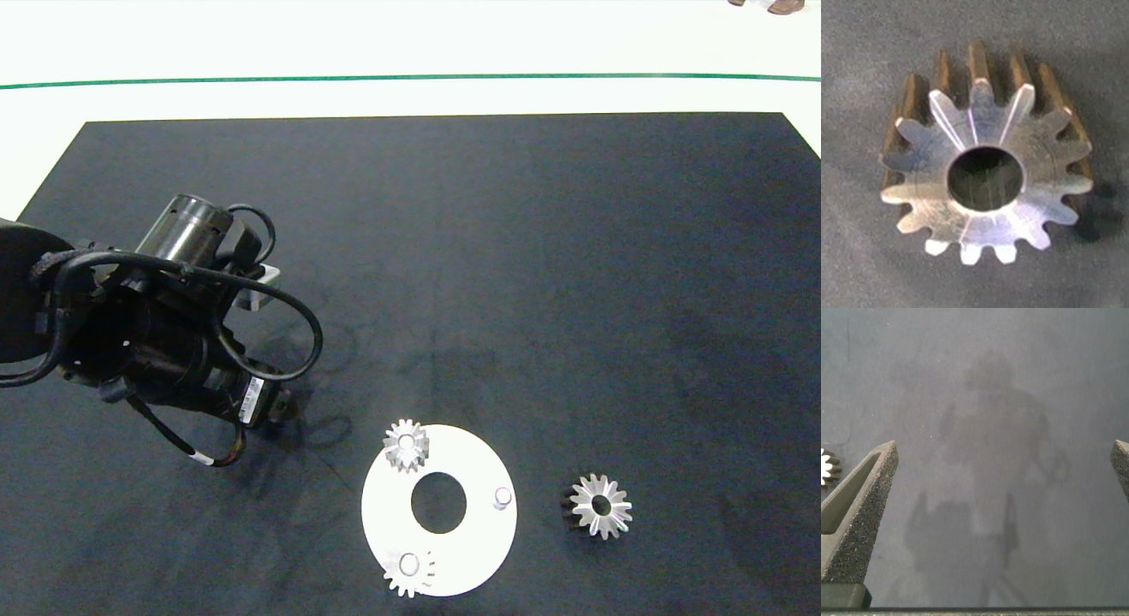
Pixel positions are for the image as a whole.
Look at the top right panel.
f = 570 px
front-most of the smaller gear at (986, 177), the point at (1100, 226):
The smaller gear at (986, 177)
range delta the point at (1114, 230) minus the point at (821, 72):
0.024 meters
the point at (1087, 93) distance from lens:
0.136 meters
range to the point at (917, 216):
0.116 meters
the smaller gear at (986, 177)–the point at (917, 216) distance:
0.018 meters
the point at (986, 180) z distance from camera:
0.124 meters
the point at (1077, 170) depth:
0.120 meters
